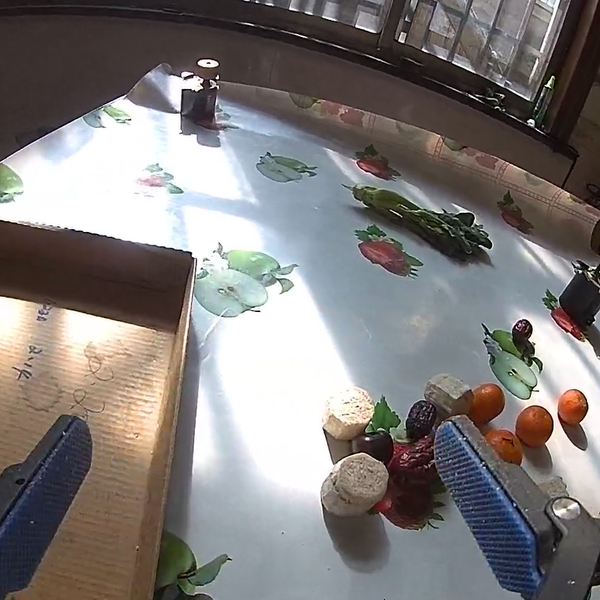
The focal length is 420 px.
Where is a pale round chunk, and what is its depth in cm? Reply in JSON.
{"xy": [351, 408], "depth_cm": 24.2}
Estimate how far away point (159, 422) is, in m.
0.23
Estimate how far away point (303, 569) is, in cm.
18.2
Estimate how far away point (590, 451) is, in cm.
27.4
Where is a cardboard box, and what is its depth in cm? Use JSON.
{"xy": [9, 328], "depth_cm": 24.5}
